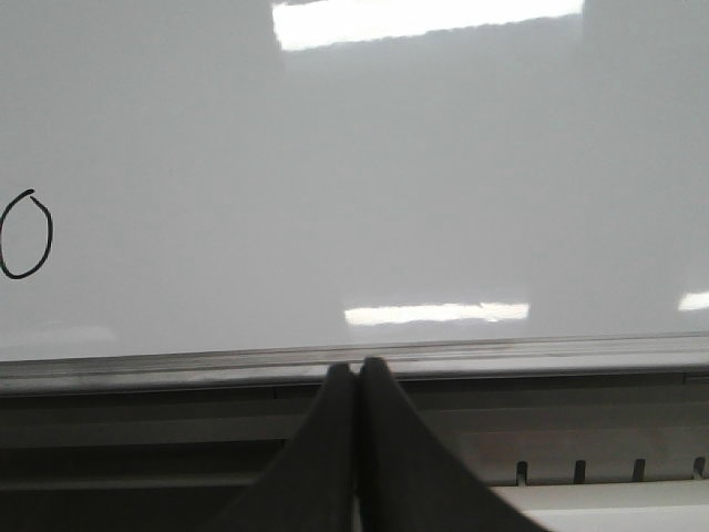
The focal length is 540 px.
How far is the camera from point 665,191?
12.08 inches

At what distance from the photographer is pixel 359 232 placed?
1.066 ft

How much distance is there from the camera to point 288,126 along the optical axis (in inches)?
13.26

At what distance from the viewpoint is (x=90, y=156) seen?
0.353 metres

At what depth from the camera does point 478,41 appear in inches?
12.83

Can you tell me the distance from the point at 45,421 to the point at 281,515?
1.201 ft

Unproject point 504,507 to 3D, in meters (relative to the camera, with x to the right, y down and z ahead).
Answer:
(0.017, 0.030, 0.066)

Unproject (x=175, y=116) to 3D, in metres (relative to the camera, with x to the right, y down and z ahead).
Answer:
(-0.116, -0.087, 0.346)

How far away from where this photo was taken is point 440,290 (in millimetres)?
315

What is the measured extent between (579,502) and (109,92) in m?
0.422

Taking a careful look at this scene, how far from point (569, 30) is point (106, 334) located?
0.330 m

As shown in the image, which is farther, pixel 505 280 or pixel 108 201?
pixel 108 201

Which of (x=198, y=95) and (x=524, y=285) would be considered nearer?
(x=524, y=285)

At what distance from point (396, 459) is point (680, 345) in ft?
0.912

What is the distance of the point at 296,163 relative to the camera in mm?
334

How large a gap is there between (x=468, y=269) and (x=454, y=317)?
0.029m

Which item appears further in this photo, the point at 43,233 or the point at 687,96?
the point at 43,233

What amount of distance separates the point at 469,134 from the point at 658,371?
0.168 m

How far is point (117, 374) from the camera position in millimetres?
325

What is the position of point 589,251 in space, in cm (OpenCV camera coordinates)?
(13.0, -0.2, 30.8)

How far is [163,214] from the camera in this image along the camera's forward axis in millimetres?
342
